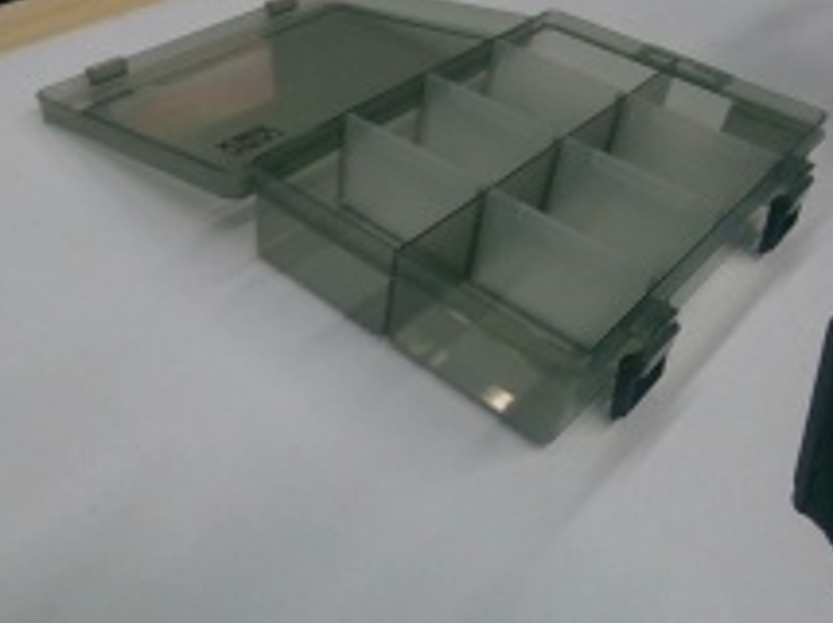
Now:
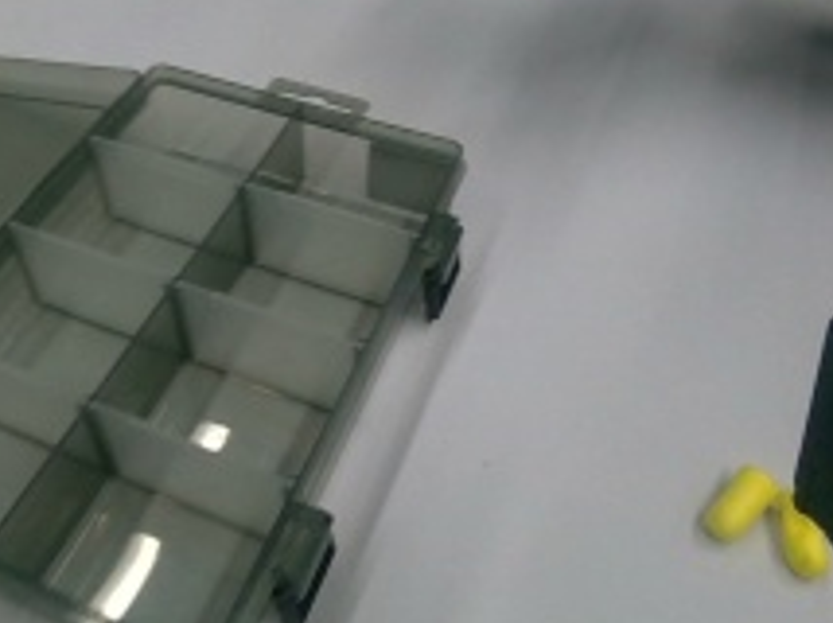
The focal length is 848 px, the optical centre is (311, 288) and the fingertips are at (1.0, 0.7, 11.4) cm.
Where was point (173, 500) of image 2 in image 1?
[514, 309]
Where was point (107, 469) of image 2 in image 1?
[463, 271]
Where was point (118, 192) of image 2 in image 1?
[504, 85]
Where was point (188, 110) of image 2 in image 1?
[567, 49]
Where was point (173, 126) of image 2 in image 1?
[547, 64]
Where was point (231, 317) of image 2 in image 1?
[606, 173]
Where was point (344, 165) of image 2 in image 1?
[699, 121]
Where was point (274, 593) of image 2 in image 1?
[620, 365]
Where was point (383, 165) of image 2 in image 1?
[739, 123]
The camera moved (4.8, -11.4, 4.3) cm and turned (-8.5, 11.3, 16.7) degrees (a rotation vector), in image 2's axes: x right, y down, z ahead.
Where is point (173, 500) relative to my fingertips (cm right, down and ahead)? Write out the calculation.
In image 1: (514, 309)
Lens distortion: small
Without the rotation = (514, 309) rotated by (8.5, -11.3, -16.7) degrees = (326, 151)
Shift in y = 151 - 500 = -349 px
Pixels from centre = 151 - 288 = -137 px
Depth = (focal length · move down - pixels from centre · move ahead) / shift = (848 · (-11.4) - (-137) · 4.3) / (-349) = (-9667.2 - (-589.1)) / (-349) = -9078.1 / (-349) = 26.0 cm
Right of the camera = (x - centre x) · depth / focal length = (173 - 311) · 26.0 / 848 = -4.2 cm
Down from the camera = (y - centre y) · depth / focal length = (500 - 288) · 26.0 / 848 = 6.5 cm
Offset = (right, down, depth) - fingertips = (-4.2, 6.5, 26.0) - (1.0, 0.7, 11.4) = (-5.2, 5.8, 14.6) cm
Between the fingers? no
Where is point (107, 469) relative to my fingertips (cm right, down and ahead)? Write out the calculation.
In image 1: (463, 271)
Lens distortion: small
Without the rotation = (463, 271) rotated by (8.5, -11.3, -16.7) degrees = (268, 127)
Shift in y = 127 - 469 = -342 px
Pixels from centre = 127 - 288 = -161 px
Depth = (focal length · move down - pixels from centre · move ahead) / shift = (848 · (-11.4) - (-161) · 4.3) / (-342) = (-9667.2 - (-692.3)) / (-342) = -8974.9 / (-342) = 26.2 cm
Right of the camera = (x - centre x) · depth / focal length = (107 - 311) · 26.2 / 848 = -6.3 cm
Down from the camera = (y - centre y) · depth / focal length = (469 - 288) · 26.2 / 848 = 5.6 cm
Offset = (right, down, depth) - fingertips = (-6.3, 5.6, 26.2) - (1.0, 0.7, 11.4) = (-7.3, 4.9, 14.8) cm
Between the fingers? no
